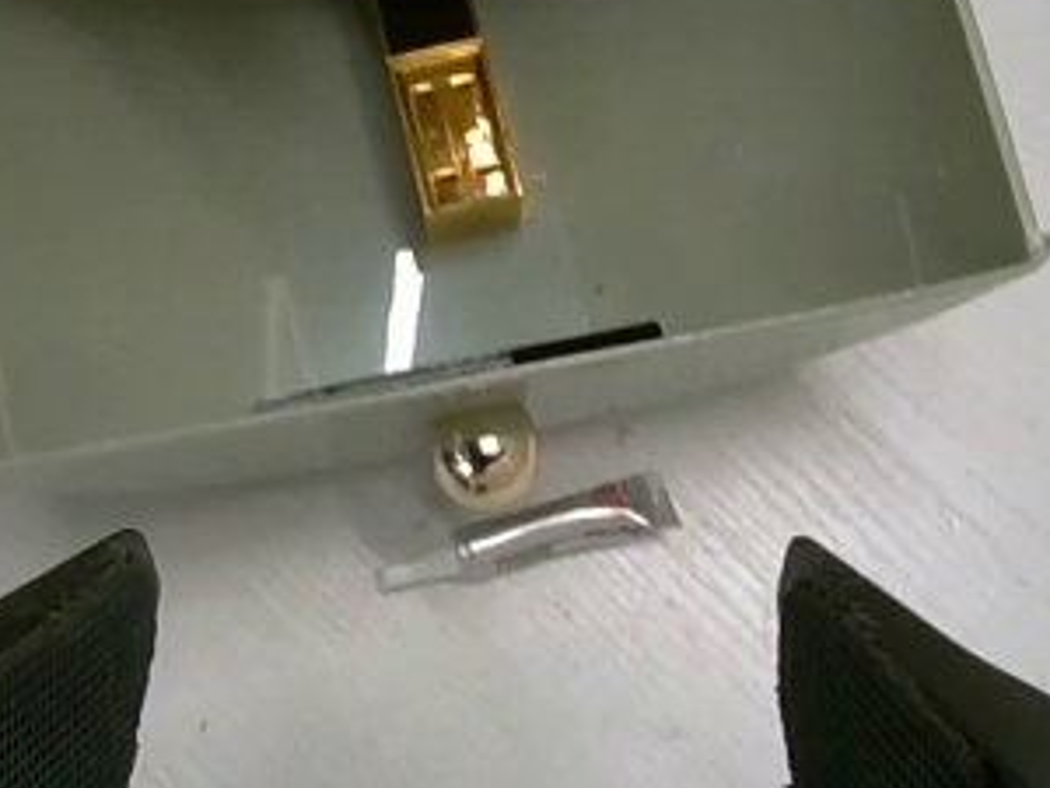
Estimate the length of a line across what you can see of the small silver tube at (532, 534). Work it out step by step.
Actual size ≈ 7.1 cm
Edge pixels: (380, 573), (671, 499)
Apparent size = √((671 − 380)² + (573 − 499)²) = 300 px
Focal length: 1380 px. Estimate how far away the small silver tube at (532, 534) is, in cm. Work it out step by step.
Distance = focal length × actual size ÷ apparent size = 1380 × 7.1 ÷ 300 = 32.7 cm
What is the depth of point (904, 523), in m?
0.34
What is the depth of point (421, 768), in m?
0.32
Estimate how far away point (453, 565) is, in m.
0.32
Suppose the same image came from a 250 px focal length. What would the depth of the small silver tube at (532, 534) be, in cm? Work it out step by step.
Distance = focal length × actual size ÷ apparent size = 250 × 7.1 ÷ 300 = 5.9 cm
